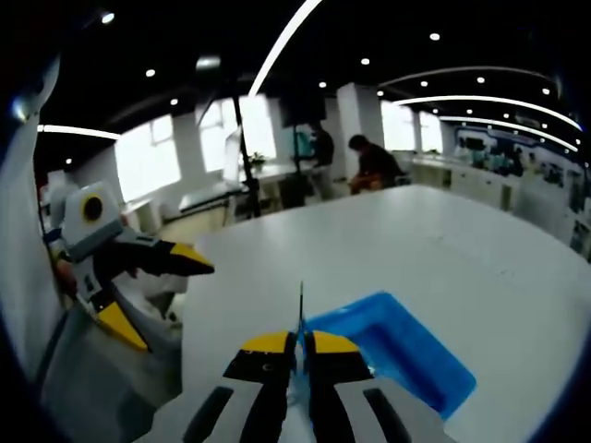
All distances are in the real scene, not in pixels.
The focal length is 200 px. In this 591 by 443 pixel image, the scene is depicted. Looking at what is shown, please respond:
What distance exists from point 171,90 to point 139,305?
12.115ft

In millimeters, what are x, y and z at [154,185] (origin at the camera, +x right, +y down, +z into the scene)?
(-3087, -1083, 3269)

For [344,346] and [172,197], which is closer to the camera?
[344,346]

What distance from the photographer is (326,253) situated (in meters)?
0.436

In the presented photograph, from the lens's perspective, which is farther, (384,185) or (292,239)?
(384,185)

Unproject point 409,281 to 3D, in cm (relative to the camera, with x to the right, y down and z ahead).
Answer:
(19.9, 8.2, 30.5)

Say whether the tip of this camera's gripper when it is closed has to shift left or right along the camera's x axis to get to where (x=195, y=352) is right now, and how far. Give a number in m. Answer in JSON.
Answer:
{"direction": "left", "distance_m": 0.152}

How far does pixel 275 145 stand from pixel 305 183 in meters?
2.236

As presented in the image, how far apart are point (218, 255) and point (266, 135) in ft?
13.191

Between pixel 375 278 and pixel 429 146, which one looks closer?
pixel 375 278

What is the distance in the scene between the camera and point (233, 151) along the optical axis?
747 millimetres

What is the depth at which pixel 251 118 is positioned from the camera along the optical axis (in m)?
3.562

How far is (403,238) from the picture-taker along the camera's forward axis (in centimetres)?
44.6

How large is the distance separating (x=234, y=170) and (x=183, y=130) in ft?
12.337

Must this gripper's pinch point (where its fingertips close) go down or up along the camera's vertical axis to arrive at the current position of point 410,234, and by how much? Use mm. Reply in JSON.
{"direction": "up", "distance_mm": 63}

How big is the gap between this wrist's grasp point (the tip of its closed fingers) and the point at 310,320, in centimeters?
8.3

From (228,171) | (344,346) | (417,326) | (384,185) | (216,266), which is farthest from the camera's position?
(384,185)

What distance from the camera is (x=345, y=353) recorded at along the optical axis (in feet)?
0.246

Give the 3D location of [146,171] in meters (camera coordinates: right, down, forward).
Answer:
(-3.245, -1.372, 3.072)

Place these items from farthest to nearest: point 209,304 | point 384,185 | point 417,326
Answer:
point 384,185, point 209,304, point 417,326

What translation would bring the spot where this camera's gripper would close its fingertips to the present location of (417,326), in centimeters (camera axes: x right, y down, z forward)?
(12.4, 3.6, 4.0)

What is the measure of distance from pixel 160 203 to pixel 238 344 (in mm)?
4436

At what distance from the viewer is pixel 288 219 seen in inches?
26.46

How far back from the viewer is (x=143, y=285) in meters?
0.745

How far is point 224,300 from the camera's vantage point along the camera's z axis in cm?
32.3

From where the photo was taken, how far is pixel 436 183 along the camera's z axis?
261.3cm

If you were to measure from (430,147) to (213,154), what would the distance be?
19.915ft
